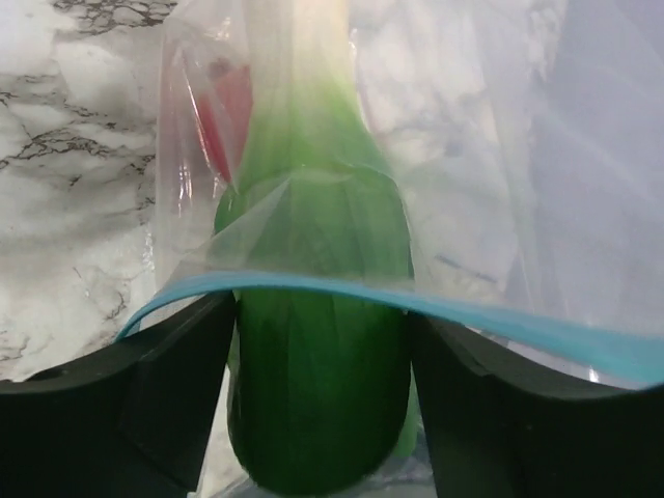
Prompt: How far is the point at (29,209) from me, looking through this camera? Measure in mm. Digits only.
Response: 209

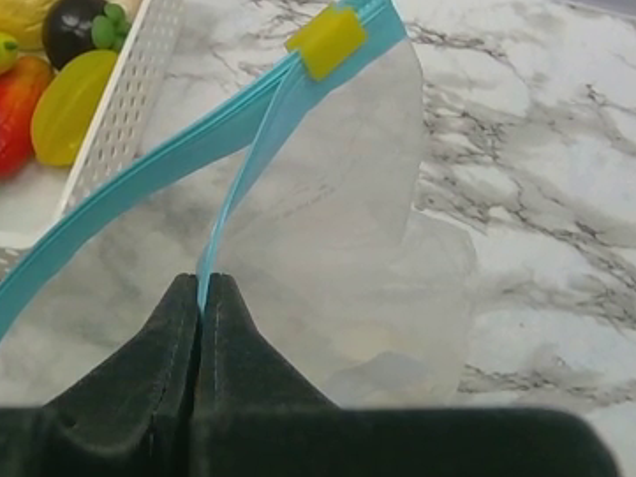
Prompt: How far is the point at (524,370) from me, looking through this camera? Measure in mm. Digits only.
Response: 409

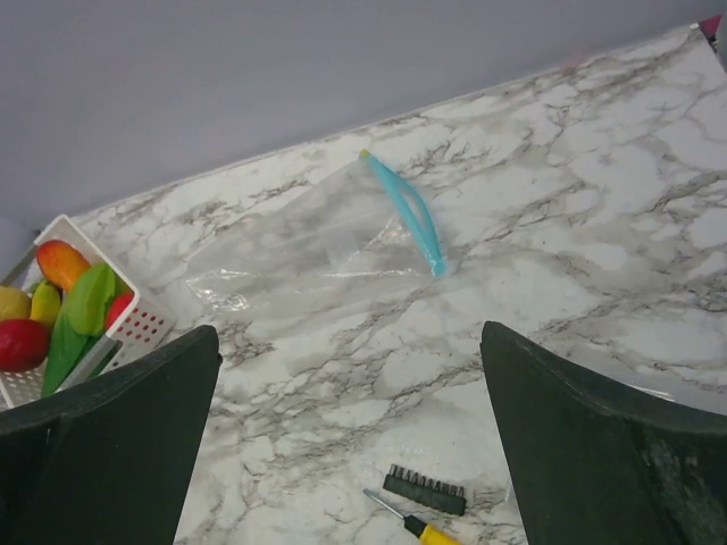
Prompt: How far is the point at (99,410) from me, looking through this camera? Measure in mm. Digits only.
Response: 83

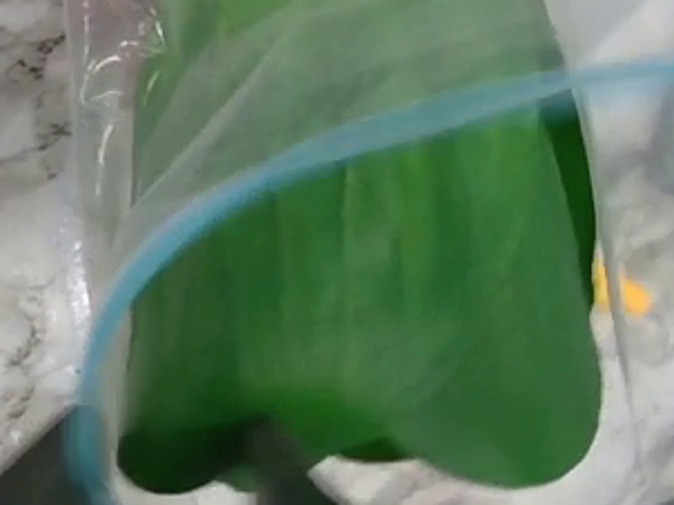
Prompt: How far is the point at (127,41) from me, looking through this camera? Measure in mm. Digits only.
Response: 282

